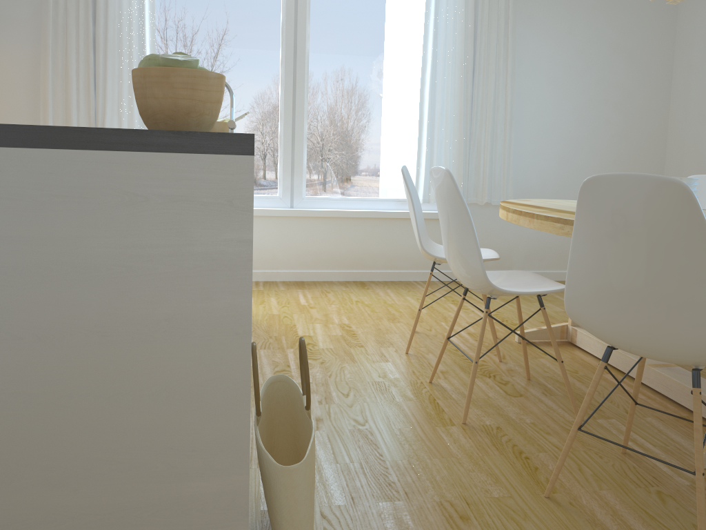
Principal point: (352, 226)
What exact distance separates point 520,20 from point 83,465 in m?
4.49

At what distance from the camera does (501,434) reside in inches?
81.9

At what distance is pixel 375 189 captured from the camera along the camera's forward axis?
475 cm

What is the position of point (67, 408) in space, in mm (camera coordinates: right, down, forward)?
(-517, 329, 1107)

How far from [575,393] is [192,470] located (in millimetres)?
1811

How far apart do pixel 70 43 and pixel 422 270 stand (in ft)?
9.80

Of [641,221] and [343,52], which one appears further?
[343,52]

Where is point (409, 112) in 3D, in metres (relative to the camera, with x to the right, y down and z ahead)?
(0.44, -0.88, 4.73)

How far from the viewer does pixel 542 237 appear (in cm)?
493

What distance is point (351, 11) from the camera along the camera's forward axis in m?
4.57

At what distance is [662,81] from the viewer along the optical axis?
4961 millimetres

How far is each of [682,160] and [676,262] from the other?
158 inches

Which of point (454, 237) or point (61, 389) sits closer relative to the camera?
point (61, 389)

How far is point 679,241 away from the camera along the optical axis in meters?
1.36

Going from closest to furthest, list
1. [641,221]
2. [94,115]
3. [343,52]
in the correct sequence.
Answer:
[641,221]
[94,115]
[343,52]

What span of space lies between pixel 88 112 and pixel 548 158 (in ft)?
11.3

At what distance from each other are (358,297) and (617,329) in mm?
2664

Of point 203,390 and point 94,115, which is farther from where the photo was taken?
point 94,115

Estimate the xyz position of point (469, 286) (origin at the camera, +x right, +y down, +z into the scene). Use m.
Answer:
(0.43, 0.22, 2.25)

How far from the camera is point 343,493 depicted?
65.9 inches

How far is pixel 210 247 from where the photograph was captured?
112 centimetres

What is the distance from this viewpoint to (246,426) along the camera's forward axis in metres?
1.17

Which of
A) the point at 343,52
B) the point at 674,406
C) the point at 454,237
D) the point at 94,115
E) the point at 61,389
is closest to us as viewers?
the point at 61,389
